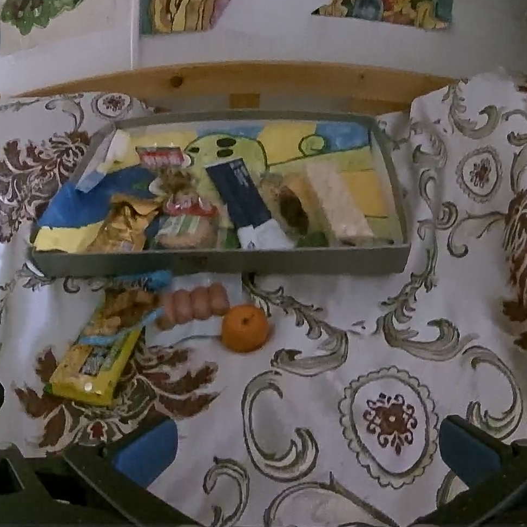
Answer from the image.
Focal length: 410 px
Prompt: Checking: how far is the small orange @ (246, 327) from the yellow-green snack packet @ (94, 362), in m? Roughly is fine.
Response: about 0.12 m

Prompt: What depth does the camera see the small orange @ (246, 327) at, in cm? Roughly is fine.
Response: about 30 cm

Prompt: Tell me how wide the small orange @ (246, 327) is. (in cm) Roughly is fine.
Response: about 4 cm

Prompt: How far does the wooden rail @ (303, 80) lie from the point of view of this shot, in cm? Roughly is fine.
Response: about 53 cm

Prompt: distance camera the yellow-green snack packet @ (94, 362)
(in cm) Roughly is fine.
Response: about 27 cm

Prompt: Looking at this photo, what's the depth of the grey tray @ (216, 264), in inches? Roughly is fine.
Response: about 13 in

